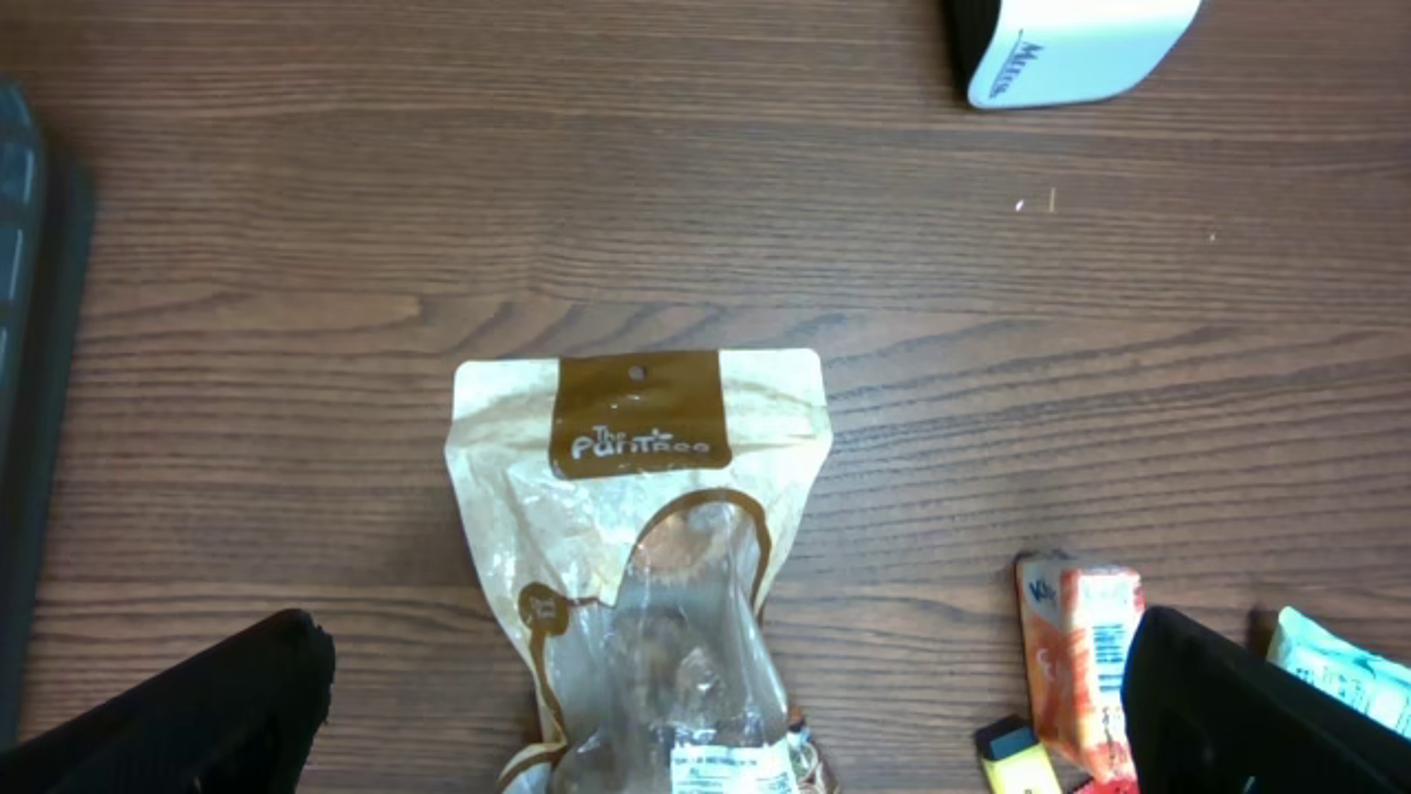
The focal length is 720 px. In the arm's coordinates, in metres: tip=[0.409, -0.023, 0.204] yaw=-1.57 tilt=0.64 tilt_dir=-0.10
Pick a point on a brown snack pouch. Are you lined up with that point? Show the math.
Brown snack pouch: pixel (633, 462)
Where the gripper would land, going straight down: (666, 570)
Offset right in the picture ≈ -0.014 m
Offset up in the picture ≈ 0.041 m
Picture right, in the arm's axes = (cos(yaw), sin(yaw)) = (cos(-1.57), sin(-1.57)) = (0.001, -1.000)
Picture up, in the arm's axes = (-sin(yaw), cos(yaw)) = (1.000, 0.001)
Move = offset right · picture right + offset up · picture up = -0.014 · (0.001, -1.000) + 0.041 · (1.000, 0.001) = (0.041, 0.014) m
New position = tip + move = (0.409, -0.023) + (0.041, 0.014) = (0.450, -0.009) m
Distance to move = √(0.041² + 0.014²) = 0.043 m
Lined up (within 0.02 m)? 0.043 ≥ 0.02, so no
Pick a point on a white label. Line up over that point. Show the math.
White label: pixel (717, 762)
Where the gripper would land, going straight down: (666, 570)
Offset right in the picture ≈ 0.020 m
Offset up in the picture ≈ -0.068 m
Picture right, in the arm's axes = (cos(yaw), sin(yaw)) = (cos(-1.57), sin(-1.57)) = (0.001, -1.000)
Picture up, in the arm's axes = (-sin(yaw), cos(yaw)) = (1.000, 0.001)
Move = offset right · picture right + offset up · picture up = 0.020 · (0.001, -1.000) + (-0.068) · (1.000, 0.001) = (-0.068, -0.020) m
New position = tip + move = (0.409, -0.023) + (-0.068, -0.020) = (0.341, -0.043) m
Distance to move = √((-0.068)² + (-0.020)²) = 0.071 m
Lined up before the move (within 0.02 m)? 0.071 ≥ 0.02, so no
